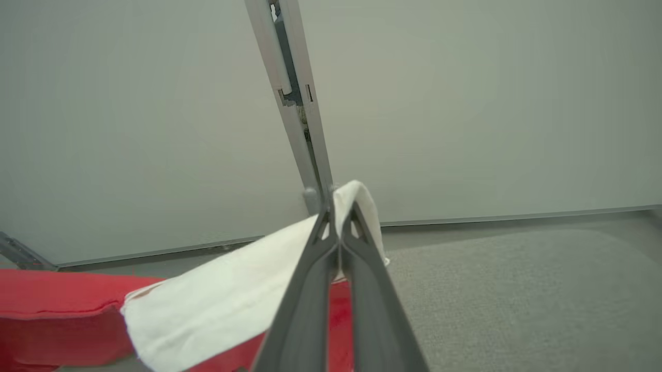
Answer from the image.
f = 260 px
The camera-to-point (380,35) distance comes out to 450 millimeters.
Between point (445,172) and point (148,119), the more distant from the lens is point (445,172).
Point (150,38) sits 437 millimeters from the camera.
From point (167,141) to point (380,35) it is 494 millimeters.
